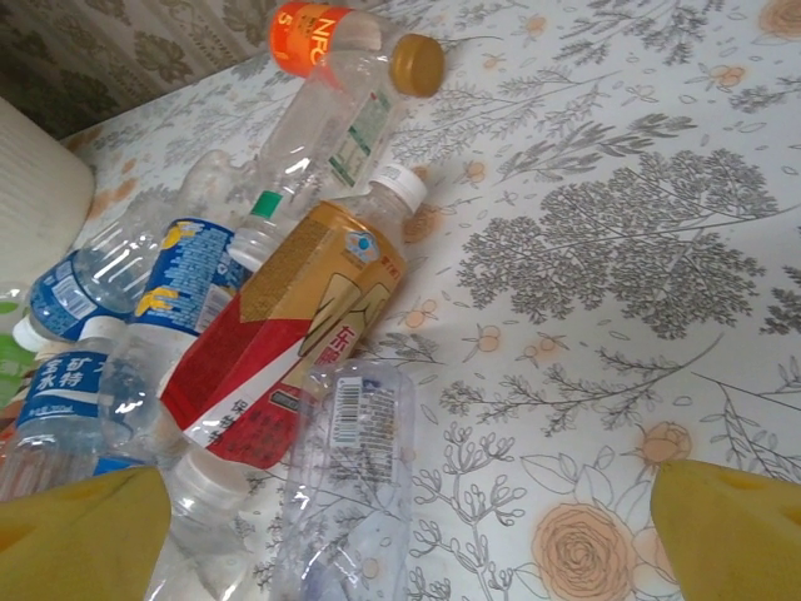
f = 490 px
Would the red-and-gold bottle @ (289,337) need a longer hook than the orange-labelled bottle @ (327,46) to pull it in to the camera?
no

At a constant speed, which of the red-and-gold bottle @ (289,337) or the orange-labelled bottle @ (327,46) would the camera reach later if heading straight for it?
the orange-labelled bottle

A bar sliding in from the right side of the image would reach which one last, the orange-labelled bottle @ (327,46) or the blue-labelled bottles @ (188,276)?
the blue-labelled bottles

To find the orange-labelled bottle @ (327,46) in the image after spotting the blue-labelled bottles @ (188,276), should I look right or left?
right

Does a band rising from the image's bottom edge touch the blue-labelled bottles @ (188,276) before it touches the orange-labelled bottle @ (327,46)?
yes

